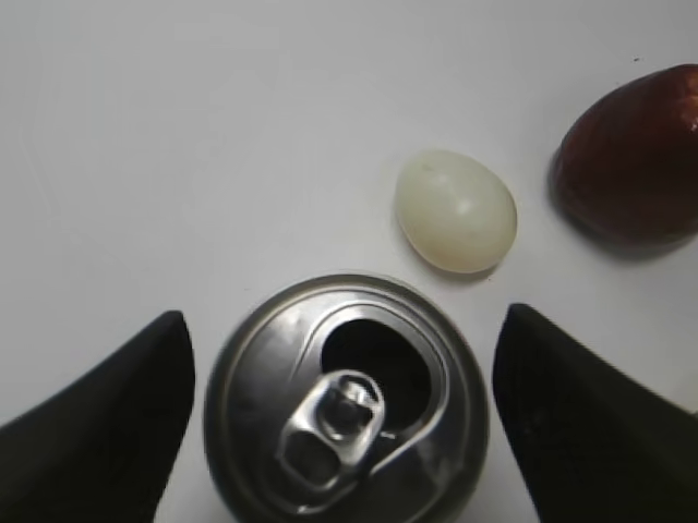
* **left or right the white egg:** right
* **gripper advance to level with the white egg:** 7.5 centimeters
